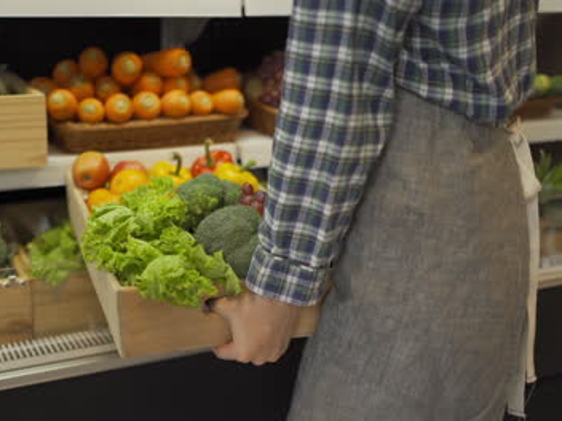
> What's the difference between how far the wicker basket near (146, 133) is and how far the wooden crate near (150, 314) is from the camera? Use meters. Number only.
0.47
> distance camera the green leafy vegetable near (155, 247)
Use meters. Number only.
1.47
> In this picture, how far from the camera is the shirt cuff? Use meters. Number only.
1.33
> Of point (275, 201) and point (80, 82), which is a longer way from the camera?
point (80, 82)
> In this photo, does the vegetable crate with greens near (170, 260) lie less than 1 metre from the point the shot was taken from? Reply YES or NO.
NO
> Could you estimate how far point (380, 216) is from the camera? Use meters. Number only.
1.33
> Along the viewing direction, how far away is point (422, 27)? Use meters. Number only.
1.25
